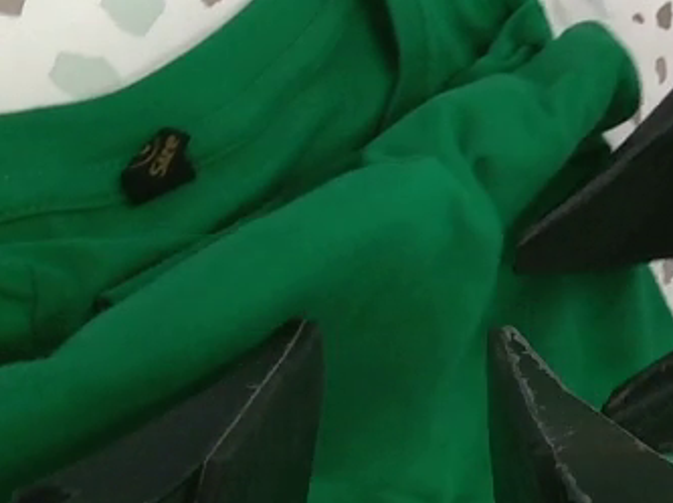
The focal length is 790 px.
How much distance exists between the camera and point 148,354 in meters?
0.141

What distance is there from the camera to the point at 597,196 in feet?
0.618

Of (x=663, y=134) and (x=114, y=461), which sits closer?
(x=114, y=461)

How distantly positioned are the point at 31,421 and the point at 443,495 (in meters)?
0.107

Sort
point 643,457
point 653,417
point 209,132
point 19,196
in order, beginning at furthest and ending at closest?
point 209,132 > point 19,196 > point 653,417 > point 643,457

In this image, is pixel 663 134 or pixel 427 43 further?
pixel 427 43

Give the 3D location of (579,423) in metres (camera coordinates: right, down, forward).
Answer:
(0.029, 0.021, 0.092)

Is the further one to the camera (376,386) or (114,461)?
(376,386)

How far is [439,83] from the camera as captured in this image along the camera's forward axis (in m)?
0.232

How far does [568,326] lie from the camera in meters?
0.230

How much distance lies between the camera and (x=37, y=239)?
0.173 m

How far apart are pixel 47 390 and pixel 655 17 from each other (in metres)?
0.309

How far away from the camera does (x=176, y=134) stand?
190 mm

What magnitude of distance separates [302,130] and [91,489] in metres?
0.145

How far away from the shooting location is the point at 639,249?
20.1cm

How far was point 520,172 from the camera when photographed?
0.187 m

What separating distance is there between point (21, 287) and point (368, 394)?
7.3 cm

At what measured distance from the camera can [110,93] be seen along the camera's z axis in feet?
0.619

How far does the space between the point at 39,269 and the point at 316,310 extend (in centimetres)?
5.2

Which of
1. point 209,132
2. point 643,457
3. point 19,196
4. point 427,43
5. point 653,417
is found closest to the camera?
point 643,457

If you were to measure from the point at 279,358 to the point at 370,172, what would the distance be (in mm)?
55

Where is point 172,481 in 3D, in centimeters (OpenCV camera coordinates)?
(-1.5, 2.2, 7.9)

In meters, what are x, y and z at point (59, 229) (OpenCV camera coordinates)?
(-0.058, -0.005, 0.176)
